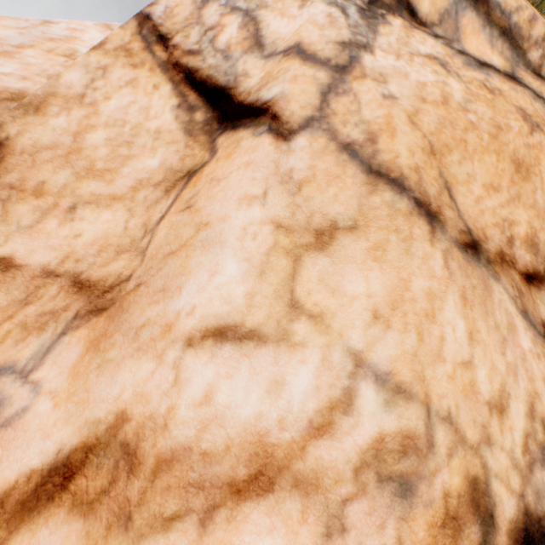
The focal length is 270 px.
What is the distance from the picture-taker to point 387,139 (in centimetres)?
284

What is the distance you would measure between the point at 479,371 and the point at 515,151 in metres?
3.18

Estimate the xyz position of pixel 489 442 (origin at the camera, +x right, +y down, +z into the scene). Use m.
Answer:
(1.60, 1.25, 2.01)

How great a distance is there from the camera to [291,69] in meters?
3.10

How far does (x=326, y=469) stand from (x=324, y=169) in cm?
238

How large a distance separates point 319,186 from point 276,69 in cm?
187

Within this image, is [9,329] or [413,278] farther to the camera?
[9,329]

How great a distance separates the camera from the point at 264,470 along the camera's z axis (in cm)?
163

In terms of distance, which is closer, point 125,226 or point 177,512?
point 177,512

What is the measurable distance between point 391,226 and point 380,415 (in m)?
1.53

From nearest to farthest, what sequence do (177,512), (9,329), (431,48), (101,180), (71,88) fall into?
(177,512) < (9,329) < (101,180) < (71,88) < (431,48)

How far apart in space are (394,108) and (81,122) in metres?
3.63

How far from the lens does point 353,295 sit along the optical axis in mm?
2129

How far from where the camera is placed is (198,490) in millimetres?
1564

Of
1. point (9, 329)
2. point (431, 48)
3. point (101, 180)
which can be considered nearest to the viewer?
point (9, 329)

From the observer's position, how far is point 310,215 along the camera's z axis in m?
2.37

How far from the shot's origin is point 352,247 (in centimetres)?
229

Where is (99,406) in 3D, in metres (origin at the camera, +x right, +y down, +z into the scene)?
(-1.24, 0.96, 1.95)

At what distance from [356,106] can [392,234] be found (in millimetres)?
1601

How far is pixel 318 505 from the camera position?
5.22ft

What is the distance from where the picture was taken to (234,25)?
377 cm

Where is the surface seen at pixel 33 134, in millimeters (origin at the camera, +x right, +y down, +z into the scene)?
(-2683, -1554, 3061)

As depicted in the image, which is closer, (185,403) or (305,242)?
(185,403)
